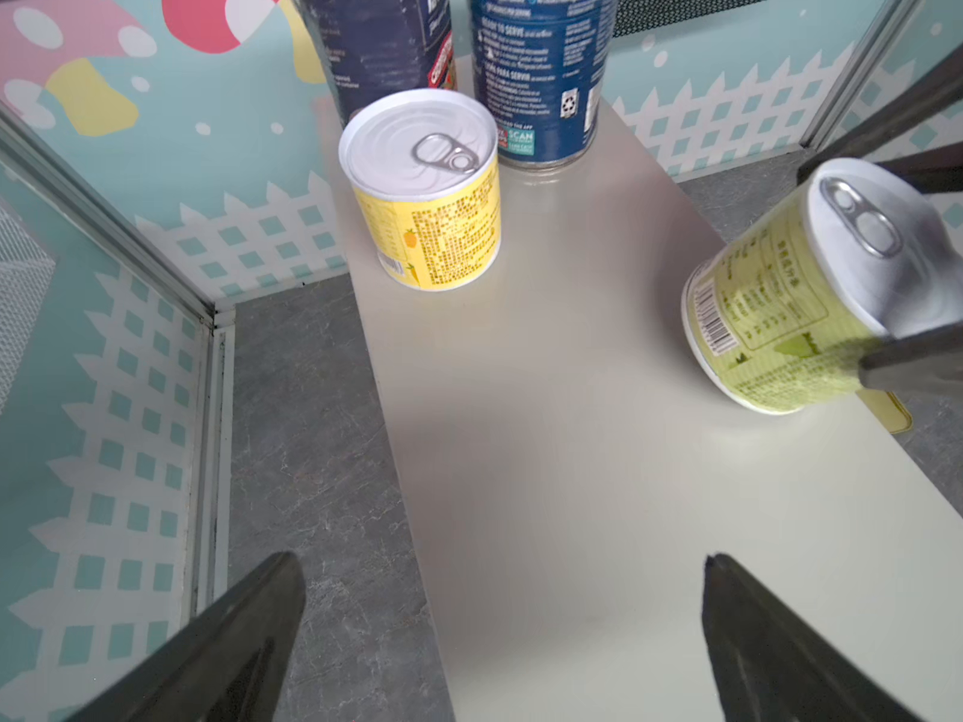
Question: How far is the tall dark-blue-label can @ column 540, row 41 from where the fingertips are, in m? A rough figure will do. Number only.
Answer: 0.23

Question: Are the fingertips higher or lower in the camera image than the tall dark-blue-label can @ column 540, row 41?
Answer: lower

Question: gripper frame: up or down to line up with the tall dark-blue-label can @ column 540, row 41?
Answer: up

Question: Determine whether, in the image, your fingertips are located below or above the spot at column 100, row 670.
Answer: above

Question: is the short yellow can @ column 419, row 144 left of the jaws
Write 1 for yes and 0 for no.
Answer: 1

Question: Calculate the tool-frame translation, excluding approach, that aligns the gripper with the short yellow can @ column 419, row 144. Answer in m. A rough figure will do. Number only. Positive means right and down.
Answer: [-0.03, -0.08]

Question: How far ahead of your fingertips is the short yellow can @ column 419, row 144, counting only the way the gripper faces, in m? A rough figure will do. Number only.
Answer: 0.15

